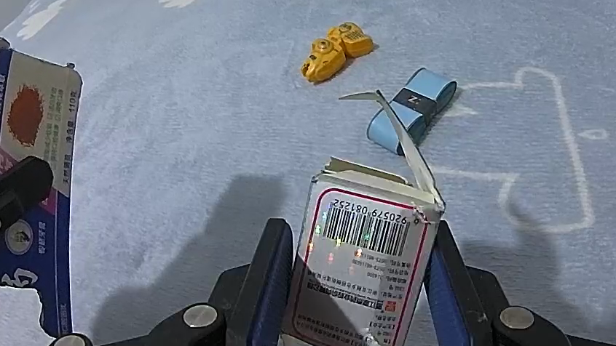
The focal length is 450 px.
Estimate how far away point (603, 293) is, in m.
0.17
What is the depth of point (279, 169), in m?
0.28
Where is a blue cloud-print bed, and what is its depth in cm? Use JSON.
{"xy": [507, 19], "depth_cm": 33.8}
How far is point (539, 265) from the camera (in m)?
0.19
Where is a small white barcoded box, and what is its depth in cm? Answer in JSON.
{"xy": [365, 270], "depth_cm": 10.3}
